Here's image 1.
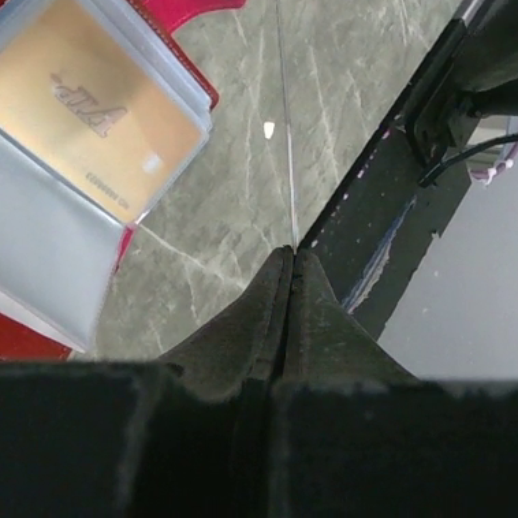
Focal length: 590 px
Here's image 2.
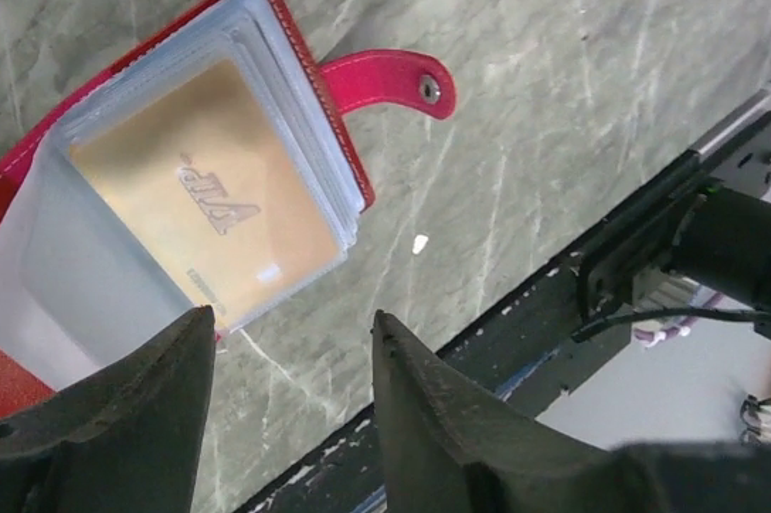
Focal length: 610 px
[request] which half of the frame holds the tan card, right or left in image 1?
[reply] left
